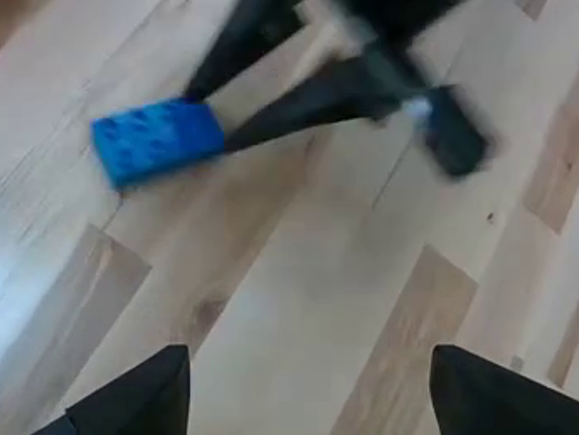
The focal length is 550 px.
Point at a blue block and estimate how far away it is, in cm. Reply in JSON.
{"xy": [154, 142], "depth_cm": 28.0}
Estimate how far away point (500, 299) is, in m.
0.359
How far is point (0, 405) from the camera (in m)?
0.250
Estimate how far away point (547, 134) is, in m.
0.406
